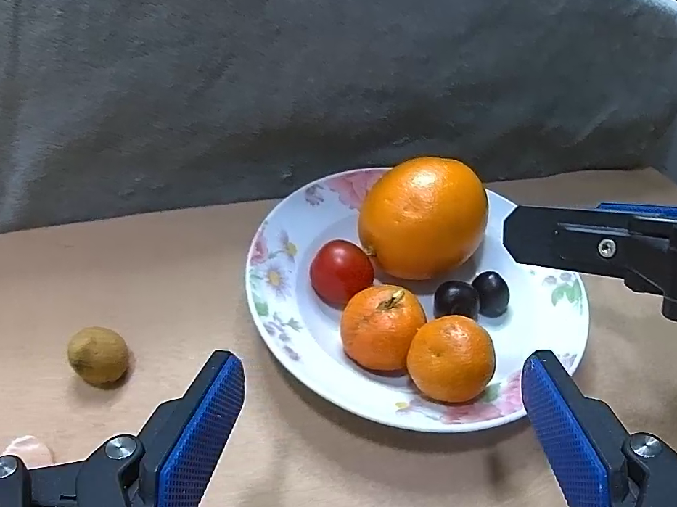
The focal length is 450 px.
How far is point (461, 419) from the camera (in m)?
0.165
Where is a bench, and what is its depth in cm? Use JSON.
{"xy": [30, 278], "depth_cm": 20.4}
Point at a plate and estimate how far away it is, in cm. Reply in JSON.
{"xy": [276, 329], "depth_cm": 18.9}
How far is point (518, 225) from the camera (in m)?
0.134
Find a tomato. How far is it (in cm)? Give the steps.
Location: (342, 271)
Opposite edges: (314, 291), (363, 252)
Apparent size = √((363 - 314)² + (291 - 252)²) = 63 px
Physical size ≈ 3.2 cm
Distance from the camera = focal length × physical size / apparent size = 450 × 3.2 / 63 = 22.9 cm
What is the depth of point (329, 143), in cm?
28.4
